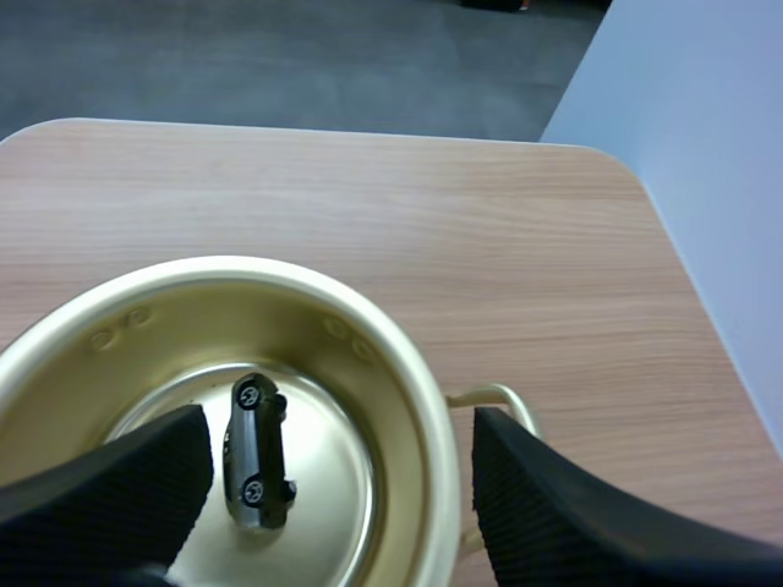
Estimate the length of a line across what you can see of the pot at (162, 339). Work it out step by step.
Actual span ≈ 17.2 cm
Edge pixels: (48, 316), (473, 551)
Span in pixels = sqrt((473 - 48)^2 + (551 - 316)^2) = 486 px
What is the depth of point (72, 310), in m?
0.172
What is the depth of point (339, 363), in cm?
22.1
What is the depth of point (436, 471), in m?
0.166
